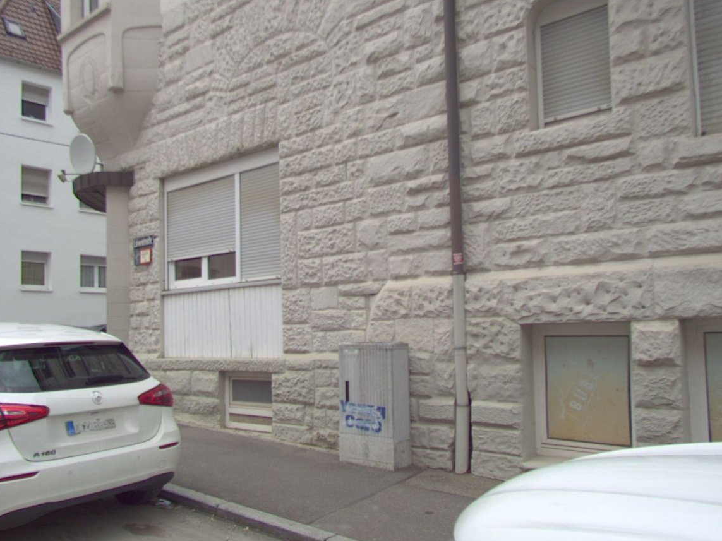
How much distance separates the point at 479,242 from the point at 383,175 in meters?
1.23

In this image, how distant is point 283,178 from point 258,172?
0.59m

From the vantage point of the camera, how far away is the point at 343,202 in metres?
6.52

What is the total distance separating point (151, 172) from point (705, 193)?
6.50 m

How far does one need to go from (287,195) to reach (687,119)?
3.83 m

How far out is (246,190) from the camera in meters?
7.54

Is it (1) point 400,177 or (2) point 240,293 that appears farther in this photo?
(2) point 240,293

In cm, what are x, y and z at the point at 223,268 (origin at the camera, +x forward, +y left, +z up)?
(832, 185, 2)

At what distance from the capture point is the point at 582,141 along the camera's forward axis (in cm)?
517

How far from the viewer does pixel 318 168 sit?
6.77 meters

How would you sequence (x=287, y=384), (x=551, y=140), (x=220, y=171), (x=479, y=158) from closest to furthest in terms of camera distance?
(x=551, y=140) → (x=479, y=158) → (x=287, y=384) → (x=220, y=171)

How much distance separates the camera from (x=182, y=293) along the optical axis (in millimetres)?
8162

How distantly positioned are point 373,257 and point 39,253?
17482mm

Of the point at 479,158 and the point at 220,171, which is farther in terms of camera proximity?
the point at 220,171

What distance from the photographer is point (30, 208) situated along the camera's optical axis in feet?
66.5

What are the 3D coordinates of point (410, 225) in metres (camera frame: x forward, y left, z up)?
(6.04, -0.45, 0.41)

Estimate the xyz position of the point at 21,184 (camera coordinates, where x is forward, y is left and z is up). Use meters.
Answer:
(19.95, 11.21, 2.80)

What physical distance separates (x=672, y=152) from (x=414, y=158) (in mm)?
2152

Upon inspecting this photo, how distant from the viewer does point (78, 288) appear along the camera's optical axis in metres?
20.9

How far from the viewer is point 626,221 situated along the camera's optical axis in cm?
498

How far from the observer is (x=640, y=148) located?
4937 millimetres

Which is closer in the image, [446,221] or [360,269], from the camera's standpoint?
[446,221]

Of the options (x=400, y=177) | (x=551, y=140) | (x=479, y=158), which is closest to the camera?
(x=551, y=140)
